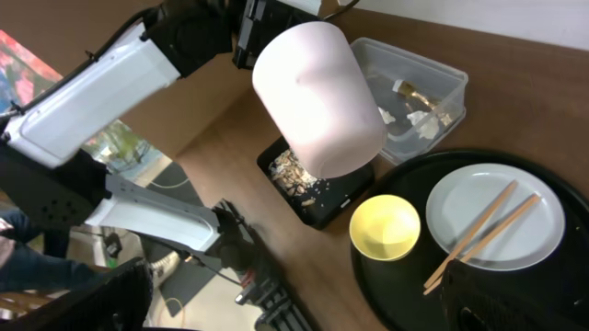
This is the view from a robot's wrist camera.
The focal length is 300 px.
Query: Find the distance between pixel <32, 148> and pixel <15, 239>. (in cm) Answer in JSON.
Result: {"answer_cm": 164.5}
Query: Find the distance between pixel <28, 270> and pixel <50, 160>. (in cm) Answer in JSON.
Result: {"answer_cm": 159.2}
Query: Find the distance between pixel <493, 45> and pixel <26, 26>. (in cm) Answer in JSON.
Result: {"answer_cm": 107.0}
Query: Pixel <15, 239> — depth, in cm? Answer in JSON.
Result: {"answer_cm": 146.9}
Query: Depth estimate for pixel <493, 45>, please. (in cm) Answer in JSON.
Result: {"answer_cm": 68.7}
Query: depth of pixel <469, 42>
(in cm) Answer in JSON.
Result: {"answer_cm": 72.2}
